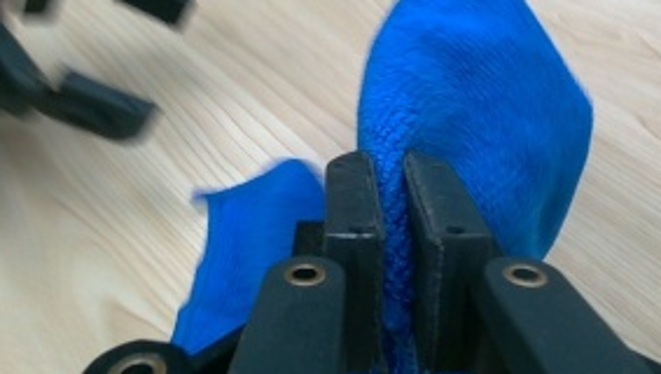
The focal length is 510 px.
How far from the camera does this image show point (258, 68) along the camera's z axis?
29.4cm

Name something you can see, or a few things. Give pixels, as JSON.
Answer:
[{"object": "cloth", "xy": [468, 101]}]

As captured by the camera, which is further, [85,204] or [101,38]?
[101,38]

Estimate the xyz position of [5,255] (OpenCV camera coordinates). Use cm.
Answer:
(-14.3, 3.0, 22.8)

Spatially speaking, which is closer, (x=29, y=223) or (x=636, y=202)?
(x=636, y=202)

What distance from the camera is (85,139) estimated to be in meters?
0.273

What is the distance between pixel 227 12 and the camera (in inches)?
13.37

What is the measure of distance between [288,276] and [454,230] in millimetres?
26

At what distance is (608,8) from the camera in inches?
11.47

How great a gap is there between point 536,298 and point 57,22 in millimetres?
392

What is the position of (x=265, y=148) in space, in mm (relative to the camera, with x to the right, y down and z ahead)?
(-32, -19, 250)

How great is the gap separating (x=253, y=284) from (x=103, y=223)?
0.085 meters

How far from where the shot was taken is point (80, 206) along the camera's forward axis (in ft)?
0.791

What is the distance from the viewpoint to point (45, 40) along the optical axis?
0.345 meters

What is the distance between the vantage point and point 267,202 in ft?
0.726

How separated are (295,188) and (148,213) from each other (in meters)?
0.069

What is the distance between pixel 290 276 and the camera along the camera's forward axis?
7.1 cm

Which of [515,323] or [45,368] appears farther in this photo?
[45,368]
